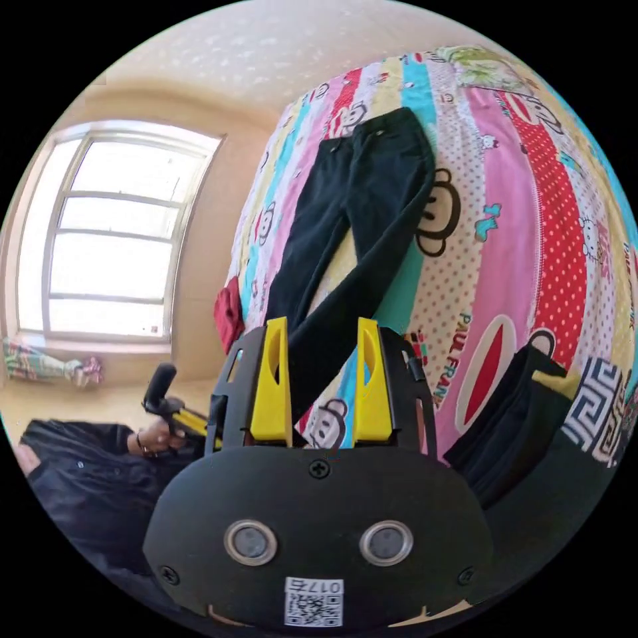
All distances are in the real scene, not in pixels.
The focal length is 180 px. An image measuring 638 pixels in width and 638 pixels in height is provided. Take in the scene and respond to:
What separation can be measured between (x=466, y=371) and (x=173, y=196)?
7.327 ft

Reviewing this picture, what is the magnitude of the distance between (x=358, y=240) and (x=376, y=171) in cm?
22.3

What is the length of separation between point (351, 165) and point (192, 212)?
1452 millimetres

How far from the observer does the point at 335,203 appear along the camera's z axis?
46.3 cm

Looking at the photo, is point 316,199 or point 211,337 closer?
point 316,199

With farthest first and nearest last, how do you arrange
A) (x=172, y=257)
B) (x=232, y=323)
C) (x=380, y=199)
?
(x=172, y=257)
(x=232, y=323)
(x=380, y=199)

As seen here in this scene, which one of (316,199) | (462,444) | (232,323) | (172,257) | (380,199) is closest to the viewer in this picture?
(462,444)

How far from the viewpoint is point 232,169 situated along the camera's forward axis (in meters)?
1.21

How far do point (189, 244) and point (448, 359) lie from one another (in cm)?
181.7

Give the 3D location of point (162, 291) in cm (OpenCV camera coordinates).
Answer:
(-151.0, -31.4, 139.7)

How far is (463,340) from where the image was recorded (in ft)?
0.91

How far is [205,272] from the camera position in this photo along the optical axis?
1.43 metres

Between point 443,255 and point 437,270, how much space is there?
3.4 centimetres

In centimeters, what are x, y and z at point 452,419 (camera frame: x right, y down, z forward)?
(26.2, 18.5, 27.2)

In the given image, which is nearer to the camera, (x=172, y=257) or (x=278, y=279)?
(x=278, y=279)

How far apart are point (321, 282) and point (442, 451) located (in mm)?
513

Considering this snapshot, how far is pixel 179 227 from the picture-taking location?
128.3 centimetres

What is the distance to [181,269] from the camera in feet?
4.25

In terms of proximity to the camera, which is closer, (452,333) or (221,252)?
(452,333)

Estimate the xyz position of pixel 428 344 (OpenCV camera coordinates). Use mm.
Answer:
(219, 41, 326)

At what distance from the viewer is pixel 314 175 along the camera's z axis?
0.56m

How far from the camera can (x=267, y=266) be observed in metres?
0.76

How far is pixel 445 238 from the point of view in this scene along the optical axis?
0.30 meters
